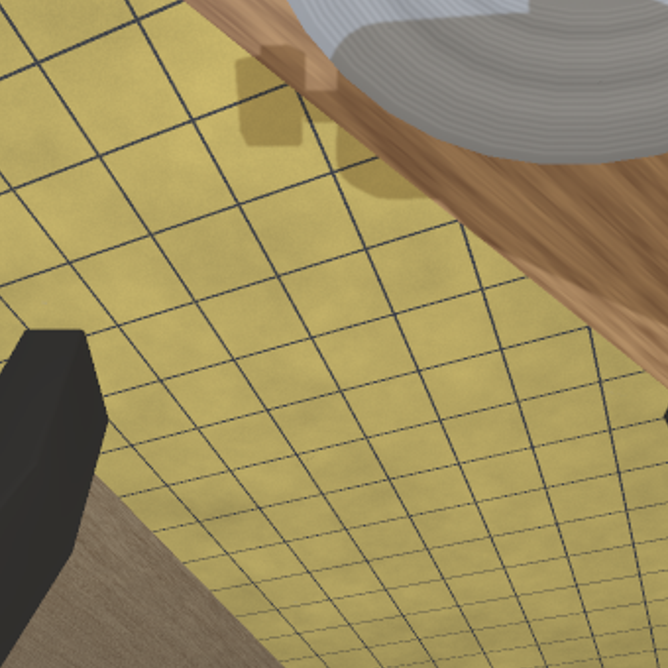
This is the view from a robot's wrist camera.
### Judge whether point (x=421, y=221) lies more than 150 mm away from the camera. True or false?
true

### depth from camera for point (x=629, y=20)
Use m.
0.201 m

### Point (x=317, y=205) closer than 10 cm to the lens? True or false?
false

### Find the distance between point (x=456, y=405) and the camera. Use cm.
33.0 cm

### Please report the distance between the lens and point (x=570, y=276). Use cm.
27.6 cm

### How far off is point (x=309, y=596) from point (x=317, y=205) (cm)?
29.2 cm

